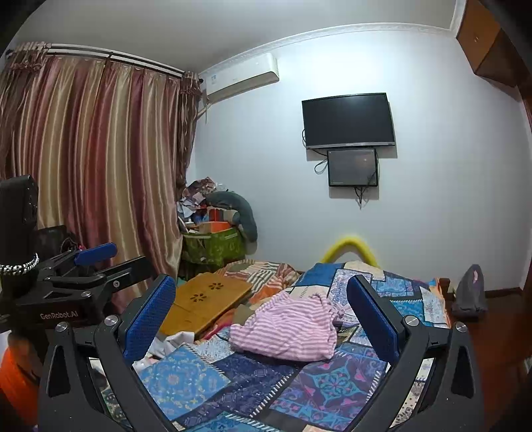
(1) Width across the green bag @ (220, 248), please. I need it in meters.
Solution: 0.283 meters
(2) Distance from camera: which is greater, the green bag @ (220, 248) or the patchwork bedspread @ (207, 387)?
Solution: the green bag
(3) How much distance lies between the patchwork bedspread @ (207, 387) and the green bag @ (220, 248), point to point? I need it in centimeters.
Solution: 142.6 centimeters
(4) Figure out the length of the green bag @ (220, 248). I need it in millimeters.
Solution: 605 millimeters
